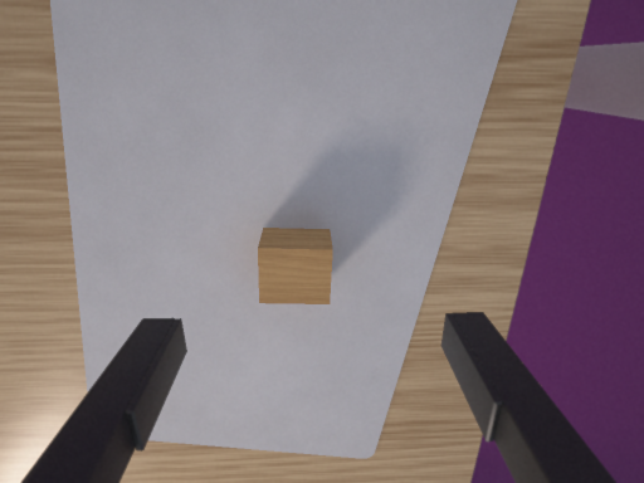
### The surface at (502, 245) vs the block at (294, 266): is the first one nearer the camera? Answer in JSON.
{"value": false}

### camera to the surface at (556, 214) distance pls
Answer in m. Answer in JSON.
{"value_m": 1.178}

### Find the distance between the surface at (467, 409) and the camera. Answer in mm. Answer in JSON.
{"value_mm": 368}

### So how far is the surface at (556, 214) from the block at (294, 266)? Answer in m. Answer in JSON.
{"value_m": 1.170}

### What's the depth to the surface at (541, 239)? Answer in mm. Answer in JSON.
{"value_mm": 1211}

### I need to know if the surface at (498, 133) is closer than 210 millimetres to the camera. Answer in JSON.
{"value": false}

